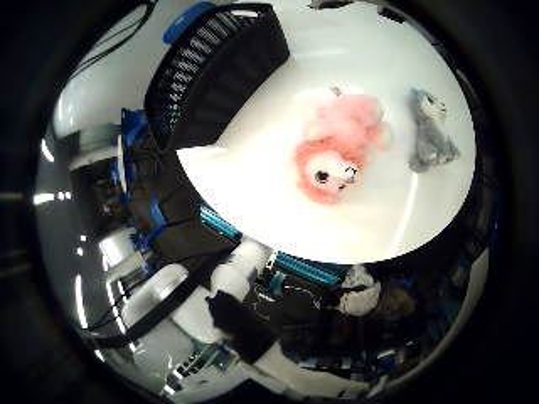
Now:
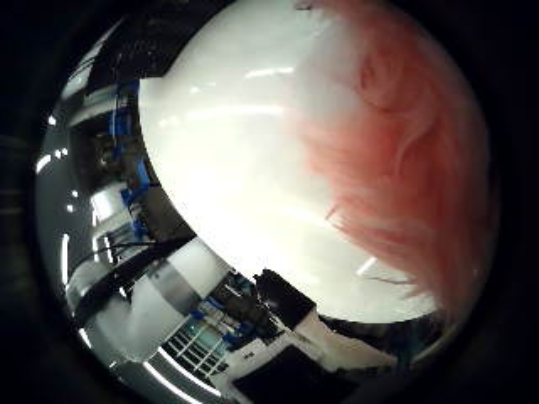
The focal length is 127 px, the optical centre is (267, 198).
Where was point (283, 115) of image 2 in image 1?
[288, 170]
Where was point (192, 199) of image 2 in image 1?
[248, 211]
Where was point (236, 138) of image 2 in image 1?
[272, 180]
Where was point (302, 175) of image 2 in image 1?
[298, 188]
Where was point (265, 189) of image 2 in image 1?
[287, 195]
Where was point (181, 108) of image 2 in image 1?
[236, 167]
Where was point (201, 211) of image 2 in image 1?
[254, 216]
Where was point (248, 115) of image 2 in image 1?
[276, 171]
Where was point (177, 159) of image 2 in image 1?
[236, 192]
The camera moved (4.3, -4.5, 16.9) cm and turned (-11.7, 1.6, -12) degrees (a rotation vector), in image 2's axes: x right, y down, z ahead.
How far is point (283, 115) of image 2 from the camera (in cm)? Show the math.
In image 1: (288, 170)
Lens distortion: too large to triangulate
Depth ≈ 7.2 cm
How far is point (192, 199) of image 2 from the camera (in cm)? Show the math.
In image 1: (248, 211)
Lens distortion: too large to triangulate
Depth ≈ 15.6 cm
